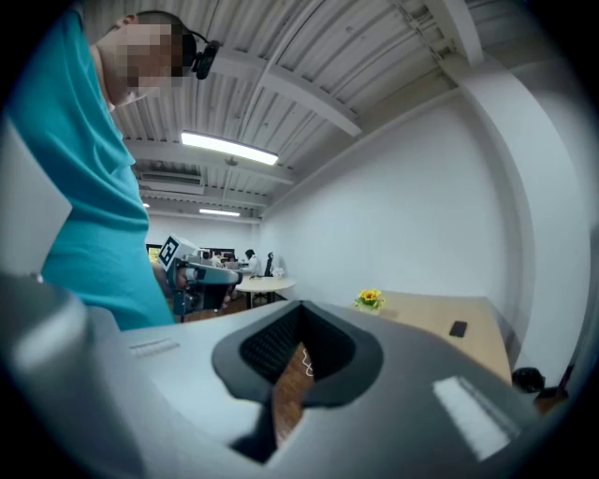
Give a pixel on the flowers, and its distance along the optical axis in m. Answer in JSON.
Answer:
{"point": [370, 300], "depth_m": 0.78}
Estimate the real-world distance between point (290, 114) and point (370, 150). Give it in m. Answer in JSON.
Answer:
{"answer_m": 1.19}
